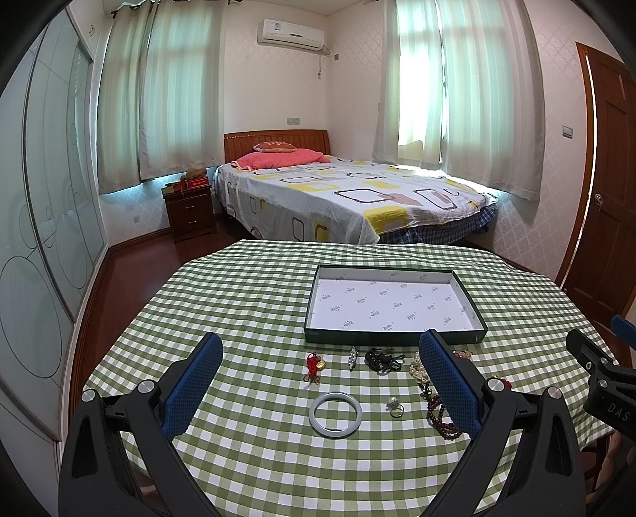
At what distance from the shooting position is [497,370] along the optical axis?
1.017ft

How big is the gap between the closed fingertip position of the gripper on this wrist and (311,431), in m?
0.215

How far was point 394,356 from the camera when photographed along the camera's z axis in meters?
0.367

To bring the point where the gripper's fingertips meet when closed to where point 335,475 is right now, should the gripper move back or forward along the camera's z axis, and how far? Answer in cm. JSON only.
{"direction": "forward", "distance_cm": 7.2}

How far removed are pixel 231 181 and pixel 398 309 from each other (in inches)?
72.38

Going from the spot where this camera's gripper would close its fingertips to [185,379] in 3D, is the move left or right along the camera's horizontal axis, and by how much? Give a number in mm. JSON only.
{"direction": "left", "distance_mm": 51}

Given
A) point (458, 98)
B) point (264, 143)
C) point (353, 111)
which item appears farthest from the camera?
point (353, 111)

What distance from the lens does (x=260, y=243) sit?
81.1cm

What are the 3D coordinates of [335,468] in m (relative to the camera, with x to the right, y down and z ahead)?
(0.017, 0.235, 0.210)

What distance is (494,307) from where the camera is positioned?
0.456 metres

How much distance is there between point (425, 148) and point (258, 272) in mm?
1891

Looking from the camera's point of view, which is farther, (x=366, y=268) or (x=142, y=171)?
(x=142, y=171)

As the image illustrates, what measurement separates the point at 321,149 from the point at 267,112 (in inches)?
33.84

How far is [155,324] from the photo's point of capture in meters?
0.412

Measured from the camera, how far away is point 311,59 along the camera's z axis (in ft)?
7.496

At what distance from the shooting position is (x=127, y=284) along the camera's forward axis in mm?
1419

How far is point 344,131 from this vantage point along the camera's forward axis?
8.638 ft

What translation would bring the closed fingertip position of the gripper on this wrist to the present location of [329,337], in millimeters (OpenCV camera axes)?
(13, 81, 254)

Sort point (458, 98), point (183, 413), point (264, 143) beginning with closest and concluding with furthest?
point (183, 413) → point (458, 98) → point (264, 143)

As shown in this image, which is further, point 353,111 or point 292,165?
point 353,111

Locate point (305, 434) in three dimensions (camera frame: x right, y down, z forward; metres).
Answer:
(-0.020, 0.211, 0.253)

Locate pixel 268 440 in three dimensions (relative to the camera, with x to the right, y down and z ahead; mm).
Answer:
(-66, 217, 242)

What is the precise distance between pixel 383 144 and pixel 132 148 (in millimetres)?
2436

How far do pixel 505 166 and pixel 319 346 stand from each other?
6.094 ft

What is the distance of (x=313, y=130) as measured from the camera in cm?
275.0

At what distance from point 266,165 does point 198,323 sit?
1953mm

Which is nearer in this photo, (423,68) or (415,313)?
(415,313)
